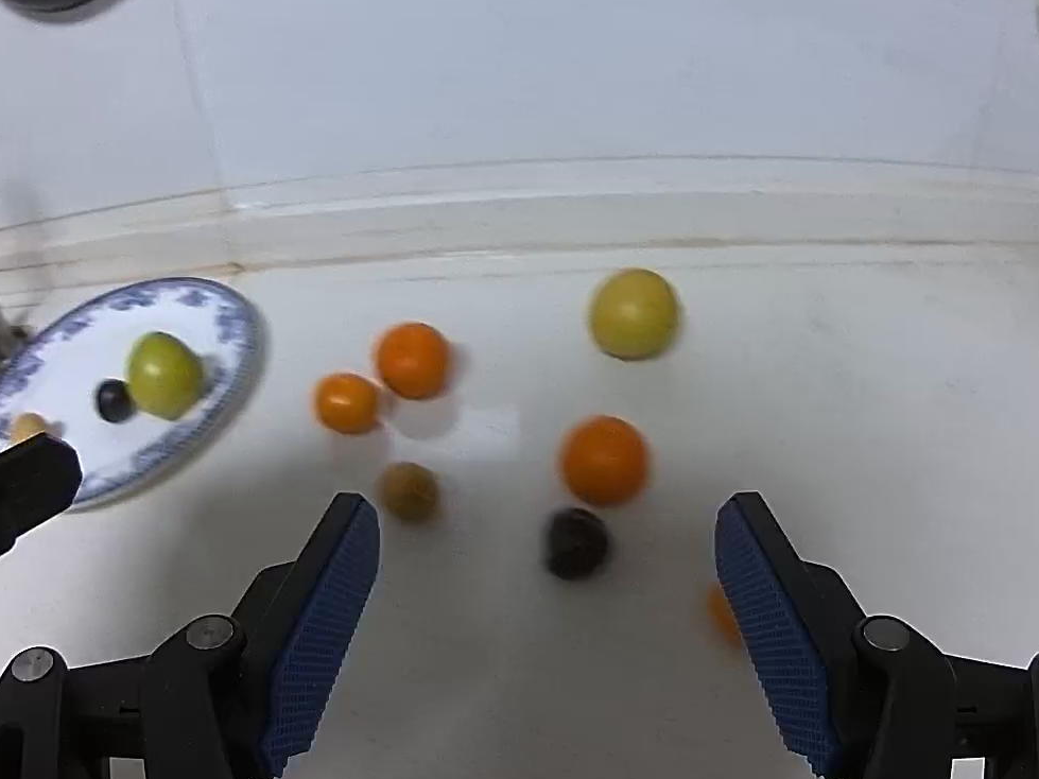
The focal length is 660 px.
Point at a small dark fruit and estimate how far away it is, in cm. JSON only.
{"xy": [575, 548], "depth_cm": 24.7}
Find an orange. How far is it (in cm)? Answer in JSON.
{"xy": [604, 456], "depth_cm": 27.5}
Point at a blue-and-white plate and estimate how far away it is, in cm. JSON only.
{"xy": [80, 350], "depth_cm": 38.6}
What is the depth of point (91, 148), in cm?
41.0
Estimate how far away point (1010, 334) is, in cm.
36.9
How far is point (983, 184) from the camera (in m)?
0.44
